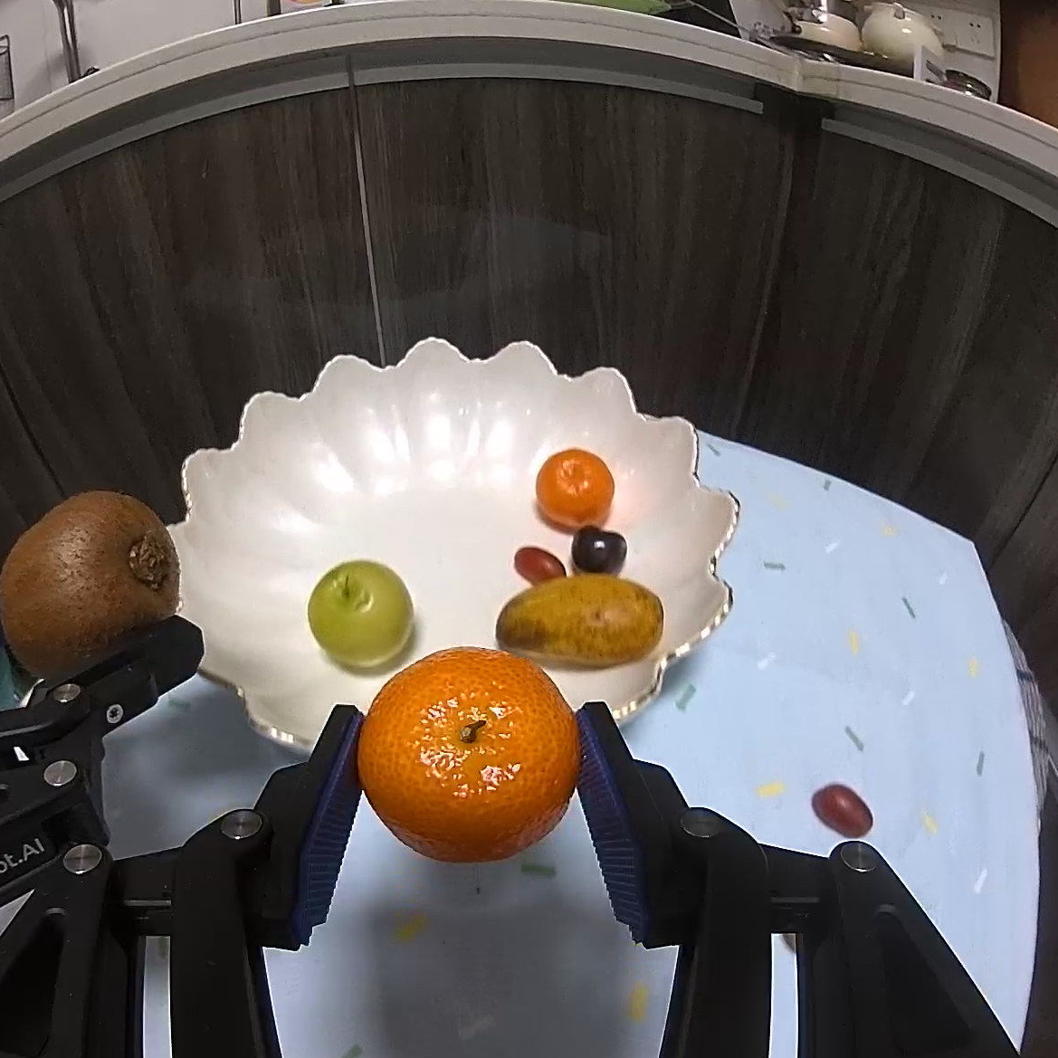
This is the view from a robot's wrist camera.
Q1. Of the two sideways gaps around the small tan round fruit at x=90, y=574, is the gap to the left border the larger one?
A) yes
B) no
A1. B

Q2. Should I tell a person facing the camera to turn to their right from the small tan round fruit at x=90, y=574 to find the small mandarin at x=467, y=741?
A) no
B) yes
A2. A

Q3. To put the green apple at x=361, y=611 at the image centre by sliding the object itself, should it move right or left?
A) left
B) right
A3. B

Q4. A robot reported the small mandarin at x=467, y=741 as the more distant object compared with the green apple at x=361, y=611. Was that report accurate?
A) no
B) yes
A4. A

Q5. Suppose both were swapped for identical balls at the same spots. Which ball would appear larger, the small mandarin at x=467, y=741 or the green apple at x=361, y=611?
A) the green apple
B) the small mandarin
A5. B

